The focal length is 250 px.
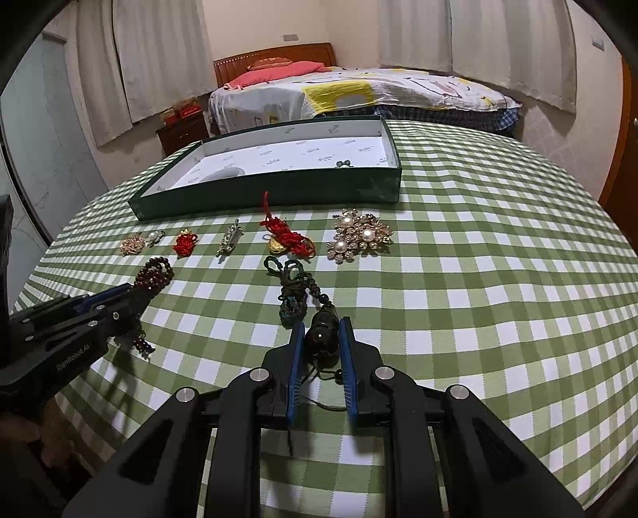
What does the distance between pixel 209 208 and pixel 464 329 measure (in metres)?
0.256

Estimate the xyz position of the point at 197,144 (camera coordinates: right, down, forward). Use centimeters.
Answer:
(-23.3, -22.9, 37.1)

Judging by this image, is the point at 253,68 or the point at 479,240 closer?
the point at 479,240

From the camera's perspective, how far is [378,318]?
0.443ft

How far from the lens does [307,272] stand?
0.164m

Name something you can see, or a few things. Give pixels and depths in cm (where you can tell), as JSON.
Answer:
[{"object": "green knotted cord", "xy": [291, 287]}, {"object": "pearl brooch", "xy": [358, 235], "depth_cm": 17.0}, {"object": "dark bead pendant", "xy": [321, 339], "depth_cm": 10.8}]

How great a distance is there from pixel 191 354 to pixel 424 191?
9.57 inches

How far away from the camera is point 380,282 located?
5.99 inches

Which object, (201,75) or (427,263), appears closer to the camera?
(427,263)

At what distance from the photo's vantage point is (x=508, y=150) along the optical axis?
1.024ft

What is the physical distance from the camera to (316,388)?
0.111 metres

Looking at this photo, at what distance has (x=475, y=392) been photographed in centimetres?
9.4

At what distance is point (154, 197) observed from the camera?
0.231m

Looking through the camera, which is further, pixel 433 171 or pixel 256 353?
pixel 433 171

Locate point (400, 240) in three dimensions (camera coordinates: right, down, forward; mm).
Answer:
(59, -20, 177)

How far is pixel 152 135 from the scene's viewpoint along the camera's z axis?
1.759m

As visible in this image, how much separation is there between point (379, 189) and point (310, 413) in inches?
6.94

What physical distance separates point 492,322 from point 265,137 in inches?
16.15
